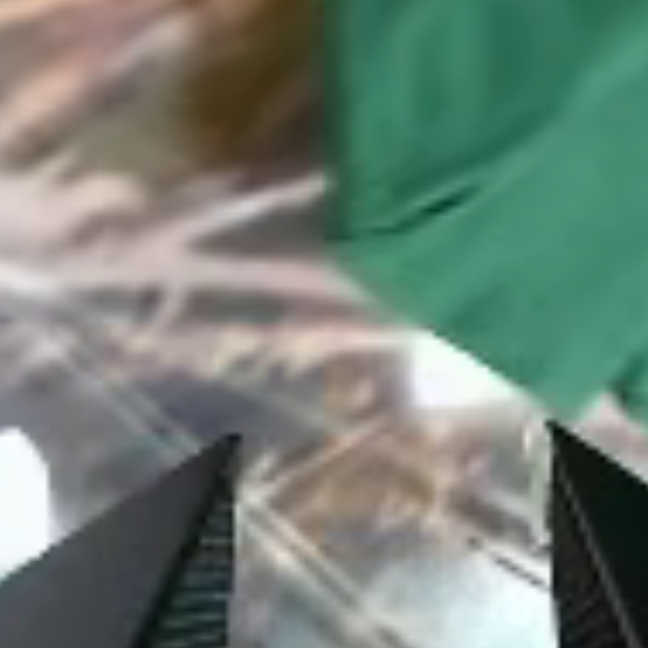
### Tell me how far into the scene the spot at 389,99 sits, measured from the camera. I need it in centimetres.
approx. 27.3 centimetres

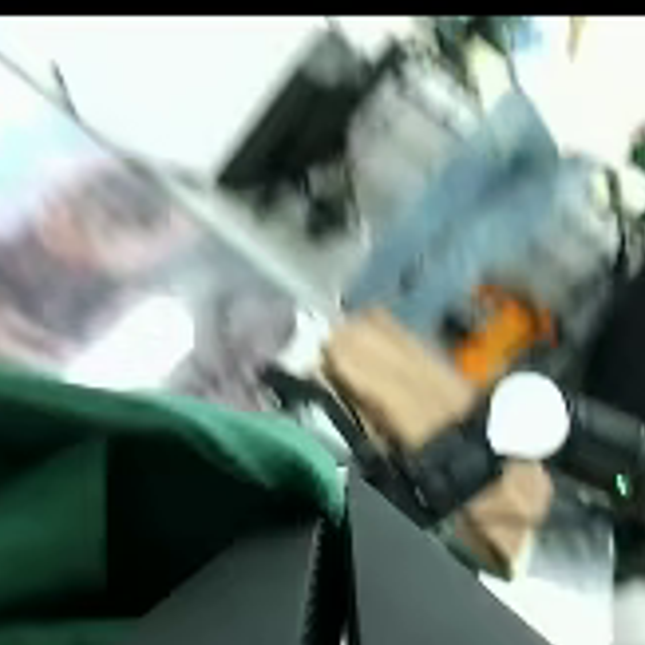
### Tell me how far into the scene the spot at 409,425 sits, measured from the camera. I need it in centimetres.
approx. 101.6 centimetres

